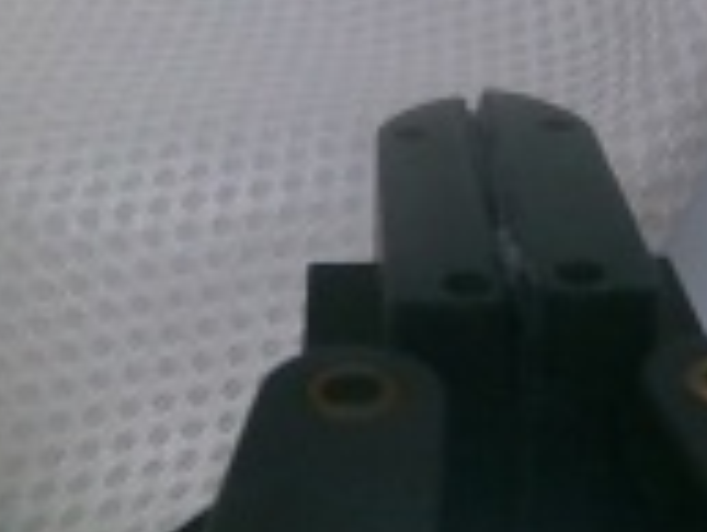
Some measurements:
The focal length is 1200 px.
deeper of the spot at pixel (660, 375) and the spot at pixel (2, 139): the spot at pixel (2, 139)
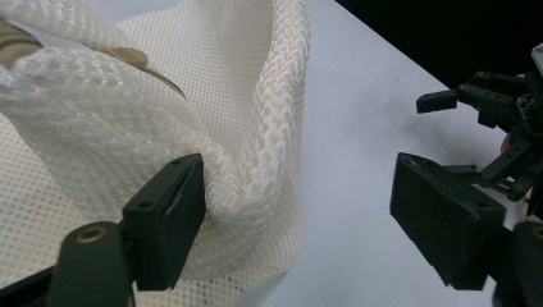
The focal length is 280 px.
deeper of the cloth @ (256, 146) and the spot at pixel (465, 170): the spot at pixel (465, 170)
